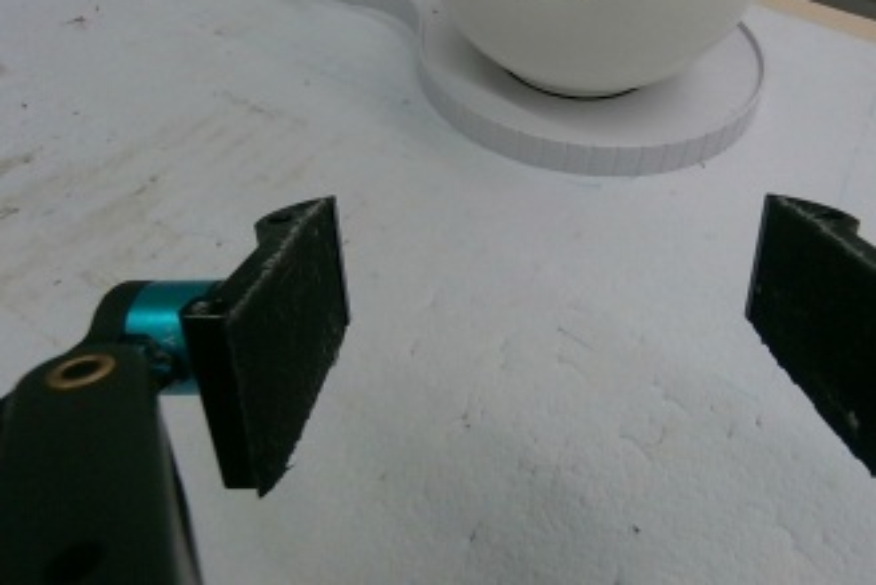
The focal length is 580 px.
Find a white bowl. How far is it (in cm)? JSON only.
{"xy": [599, 41], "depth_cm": 20.3}
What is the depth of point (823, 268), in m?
0.09
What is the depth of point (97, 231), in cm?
21.0
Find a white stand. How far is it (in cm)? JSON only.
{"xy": [644, 132], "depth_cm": 23.8}
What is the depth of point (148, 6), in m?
0.31
